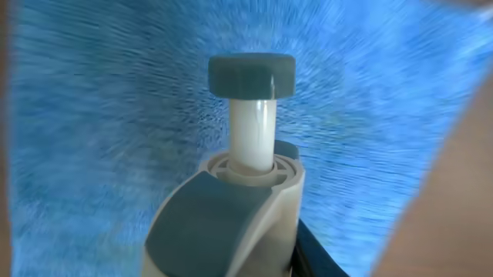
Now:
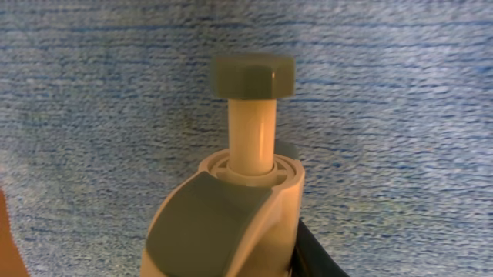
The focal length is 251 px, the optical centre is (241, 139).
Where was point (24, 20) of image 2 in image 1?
out of view
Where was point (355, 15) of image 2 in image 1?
out of view
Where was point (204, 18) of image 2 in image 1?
out of view
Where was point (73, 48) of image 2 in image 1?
out of view
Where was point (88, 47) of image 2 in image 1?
out of view
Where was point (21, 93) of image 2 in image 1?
out of view
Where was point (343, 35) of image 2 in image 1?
out of view
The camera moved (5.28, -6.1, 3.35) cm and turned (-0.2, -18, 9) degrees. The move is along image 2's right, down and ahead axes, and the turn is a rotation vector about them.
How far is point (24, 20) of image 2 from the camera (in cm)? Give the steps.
In image 1: out of view, so can't triangulate
Depth by eye ≈ 11.0 cm
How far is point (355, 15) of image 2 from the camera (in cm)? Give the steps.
In image 1: out of view, so can't triangulate
Depth by eye ≈ 9.4 cm
